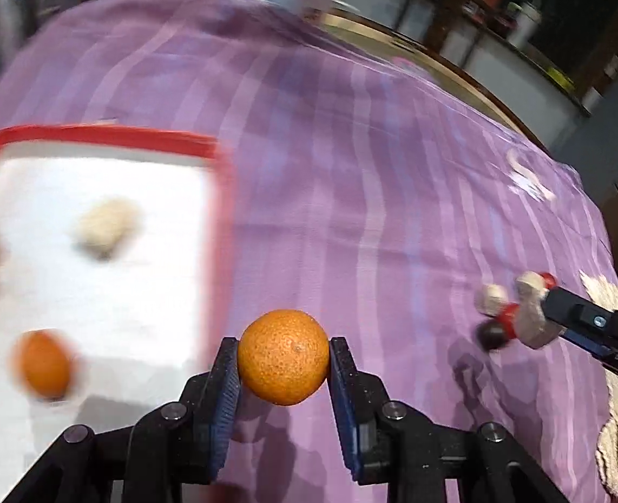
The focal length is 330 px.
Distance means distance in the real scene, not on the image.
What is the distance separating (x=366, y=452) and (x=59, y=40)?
1.356 ft

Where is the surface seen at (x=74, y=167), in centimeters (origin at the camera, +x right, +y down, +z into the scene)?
(-18.1, -6.8, 20.6)

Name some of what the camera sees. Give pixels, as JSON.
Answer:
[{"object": "red-rimmed white tray", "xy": [221, 243]}]

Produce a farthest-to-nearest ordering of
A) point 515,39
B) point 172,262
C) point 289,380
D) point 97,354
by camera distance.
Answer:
point 515,39 > point 172,262 > point 97,354 > point 289,380

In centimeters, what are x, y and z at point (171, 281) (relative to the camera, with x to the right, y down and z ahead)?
(-8.3, 1.8, 18.9)

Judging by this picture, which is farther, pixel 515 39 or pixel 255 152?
pixel 515 39

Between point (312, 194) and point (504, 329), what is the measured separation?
196 millimetres

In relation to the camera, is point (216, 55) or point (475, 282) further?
point (216, 55)

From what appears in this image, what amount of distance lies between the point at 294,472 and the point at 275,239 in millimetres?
150

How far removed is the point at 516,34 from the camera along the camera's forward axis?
112.1cm

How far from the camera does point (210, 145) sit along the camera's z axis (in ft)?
0.73

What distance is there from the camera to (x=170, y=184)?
22.6 cm

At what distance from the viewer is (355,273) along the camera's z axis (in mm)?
237

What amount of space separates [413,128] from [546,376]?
0.31 meters

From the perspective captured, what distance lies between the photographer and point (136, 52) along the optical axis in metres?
0.27

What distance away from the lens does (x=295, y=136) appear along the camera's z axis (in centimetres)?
29.6

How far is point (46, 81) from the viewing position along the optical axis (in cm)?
21.8

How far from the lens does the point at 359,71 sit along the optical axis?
426 mm
